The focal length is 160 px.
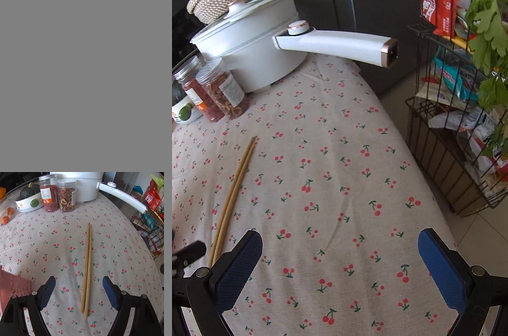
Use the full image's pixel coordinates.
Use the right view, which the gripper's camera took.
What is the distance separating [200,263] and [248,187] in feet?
0.470

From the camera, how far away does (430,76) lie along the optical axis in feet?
1.179

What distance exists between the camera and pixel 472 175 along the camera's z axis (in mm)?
303

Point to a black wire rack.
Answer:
[469,145]

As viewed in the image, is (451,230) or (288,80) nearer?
(288,80)

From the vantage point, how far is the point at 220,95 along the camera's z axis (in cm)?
27.9

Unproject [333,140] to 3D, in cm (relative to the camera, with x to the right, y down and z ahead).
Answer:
(-0.9, -3.8, 26.5)

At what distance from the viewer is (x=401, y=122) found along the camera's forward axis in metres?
0.640

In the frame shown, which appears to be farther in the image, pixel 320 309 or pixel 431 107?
pixel 431 107

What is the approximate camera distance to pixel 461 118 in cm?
29.1

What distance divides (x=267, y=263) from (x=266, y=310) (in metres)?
0.060

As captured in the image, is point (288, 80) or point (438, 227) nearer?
point (438, 227)

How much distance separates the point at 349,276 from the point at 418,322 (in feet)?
0.298

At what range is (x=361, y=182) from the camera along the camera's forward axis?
0.740 ft

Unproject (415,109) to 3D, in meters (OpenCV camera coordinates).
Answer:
(0.176, -0.137, 0.403)

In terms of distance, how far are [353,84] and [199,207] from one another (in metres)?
0.343

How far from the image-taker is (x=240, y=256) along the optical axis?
0.081 m

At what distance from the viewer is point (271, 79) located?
0.338 meters
